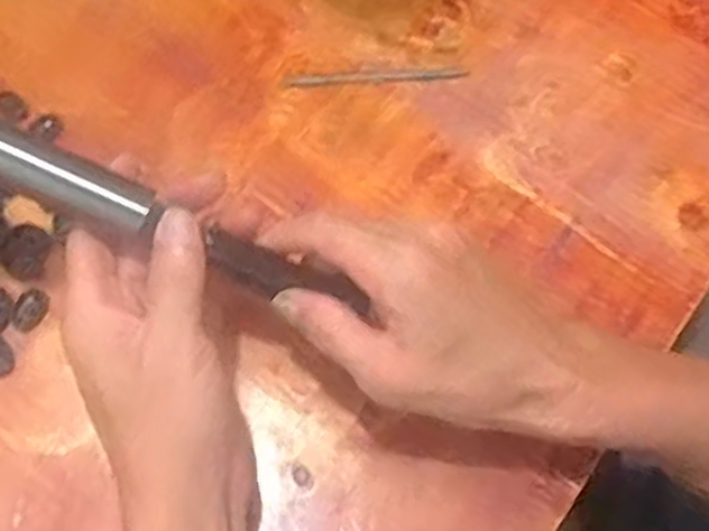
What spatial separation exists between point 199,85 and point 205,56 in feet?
0.07

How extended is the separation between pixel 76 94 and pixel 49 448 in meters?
0.20

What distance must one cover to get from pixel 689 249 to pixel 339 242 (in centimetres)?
22.6

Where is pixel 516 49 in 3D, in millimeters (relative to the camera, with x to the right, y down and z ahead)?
(102, -138, 521)

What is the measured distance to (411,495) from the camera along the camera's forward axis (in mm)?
411

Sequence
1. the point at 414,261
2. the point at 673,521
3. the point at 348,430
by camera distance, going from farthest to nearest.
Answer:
the point at 673,521, the point at 348,430, the point at 414,261

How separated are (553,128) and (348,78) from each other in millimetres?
127

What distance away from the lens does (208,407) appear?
13.18 inches

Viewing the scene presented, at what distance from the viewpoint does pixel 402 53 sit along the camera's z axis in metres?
0.51

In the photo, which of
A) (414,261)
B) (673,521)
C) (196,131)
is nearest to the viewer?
(414,261)

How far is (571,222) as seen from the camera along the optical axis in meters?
0.47

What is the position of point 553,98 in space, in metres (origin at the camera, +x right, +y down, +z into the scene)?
(0.122, -0.104, 0.509)

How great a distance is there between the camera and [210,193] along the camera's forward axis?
374 mm

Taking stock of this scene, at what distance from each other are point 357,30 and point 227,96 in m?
0.10

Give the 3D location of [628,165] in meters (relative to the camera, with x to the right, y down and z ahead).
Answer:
(0.160, -0.060, 0.494)

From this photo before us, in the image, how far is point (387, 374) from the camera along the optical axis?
0.35 meters

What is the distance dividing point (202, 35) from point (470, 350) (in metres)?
0.27

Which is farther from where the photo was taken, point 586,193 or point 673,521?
point 673,521

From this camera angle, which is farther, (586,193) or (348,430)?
(586,193)

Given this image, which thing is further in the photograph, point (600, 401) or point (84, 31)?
point (84, 31)

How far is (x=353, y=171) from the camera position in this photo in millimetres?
476

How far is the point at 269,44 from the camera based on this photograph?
509 mm

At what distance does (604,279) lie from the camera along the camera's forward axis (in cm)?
46.2
